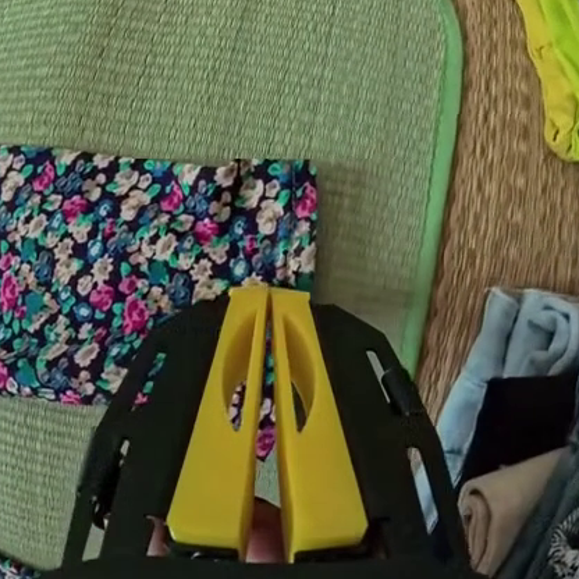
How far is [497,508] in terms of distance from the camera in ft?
0.355

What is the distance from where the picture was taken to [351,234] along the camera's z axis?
0.183 m

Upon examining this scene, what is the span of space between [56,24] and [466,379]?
0.292 meters

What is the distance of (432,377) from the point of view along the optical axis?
0.191 meters

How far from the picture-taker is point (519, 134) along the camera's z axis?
194 millimetres

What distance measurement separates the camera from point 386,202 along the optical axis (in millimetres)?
185

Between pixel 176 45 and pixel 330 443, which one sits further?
pixel 176 45

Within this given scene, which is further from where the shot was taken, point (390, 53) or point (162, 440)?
point (390, 53)

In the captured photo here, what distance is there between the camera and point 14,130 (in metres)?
0.164

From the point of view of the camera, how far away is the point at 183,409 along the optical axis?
0.076 meters

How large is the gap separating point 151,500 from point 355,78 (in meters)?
0.197

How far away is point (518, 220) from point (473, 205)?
30 millimetres

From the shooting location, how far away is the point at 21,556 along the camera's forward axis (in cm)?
16.4

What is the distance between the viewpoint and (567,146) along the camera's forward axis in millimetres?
185

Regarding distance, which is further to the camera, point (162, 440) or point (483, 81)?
point (483, 81)

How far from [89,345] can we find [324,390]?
0.412 feet

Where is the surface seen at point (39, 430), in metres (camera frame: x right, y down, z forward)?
(-0.128, 0.072, 0.168)

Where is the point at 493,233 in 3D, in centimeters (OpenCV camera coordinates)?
(10.8, -3.0, 19.2)

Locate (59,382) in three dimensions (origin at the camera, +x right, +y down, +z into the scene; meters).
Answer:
(-0.106, 0.042, 0.157)

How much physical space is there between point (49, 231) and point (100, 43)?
4.05 inches

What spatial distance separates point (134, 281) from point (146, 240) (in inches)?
0.76
